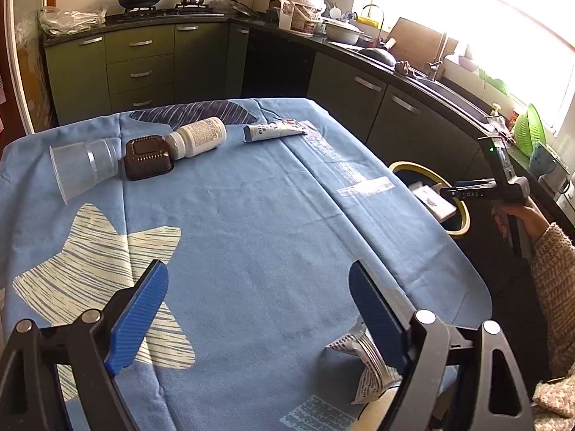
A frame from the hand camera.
**Question:** If I exchange the positions of the small white bottle located at (192, 139) and the toothpaste tube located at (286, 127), which way does the toothpaste tube travel in this photo, left or right?
**Answer:** left

**Question:** Looking through the camera, which side of the toothpaste tube does the small white bottle located at (192, 139) not sit on, left or right?
**Answer:** right

